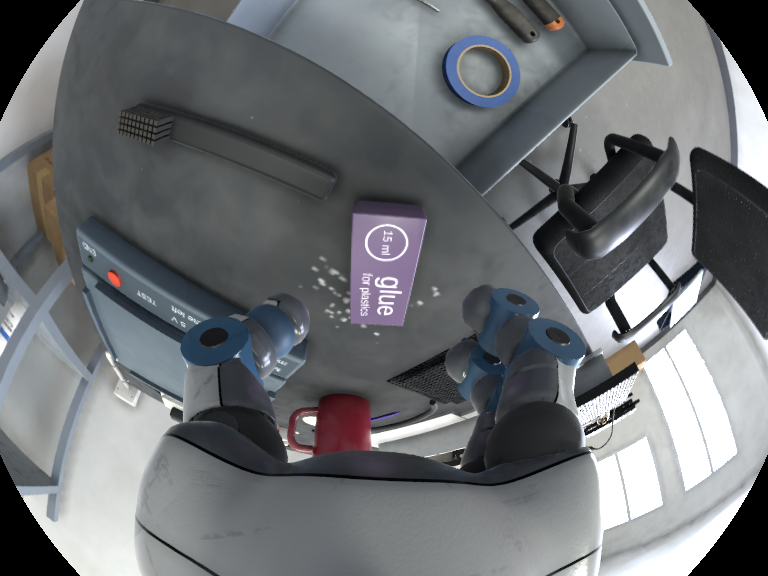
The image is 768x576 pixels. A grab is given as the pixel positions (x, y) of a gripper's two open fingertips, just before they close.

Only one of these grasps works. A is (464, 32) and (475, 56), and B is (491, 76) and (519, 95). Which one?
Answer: A

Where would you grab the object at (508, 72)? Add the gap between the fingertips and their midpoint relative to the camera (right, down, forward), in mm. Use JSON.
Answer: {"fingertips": [[465, 31], [474, 56]], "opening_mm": 42, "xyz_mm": [120, -338, 218]}

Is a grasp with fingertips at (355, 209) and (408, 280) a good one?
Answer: No

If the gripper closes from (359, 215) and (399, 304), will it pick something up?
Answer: No

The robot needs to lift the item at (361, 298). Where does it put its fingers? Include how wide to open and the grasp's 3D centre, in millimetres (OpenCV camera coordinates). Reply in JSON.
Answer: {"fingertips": [[336, 262], [427, 268]], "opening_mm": 62, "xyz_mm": [-1, -15, 167]}

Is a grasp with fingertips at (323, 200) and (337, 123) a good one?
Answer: No

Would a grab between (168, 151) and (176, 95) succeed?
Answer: Yes

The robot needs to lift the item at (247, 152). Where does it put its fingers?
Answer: [[214, 168], [232, 106]]

